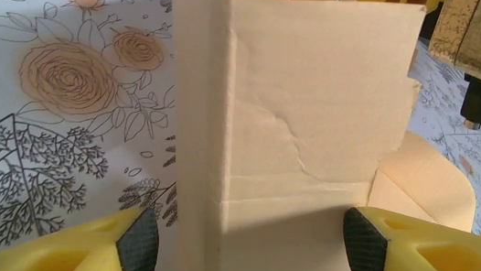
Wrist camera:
Prompt: Which way is the paper box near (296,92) from the hand, and how far along each of the hand's axes?
Response: Right by 0.8 centimetres; up by 4.0 centimetres; back by 0.4 centimetres

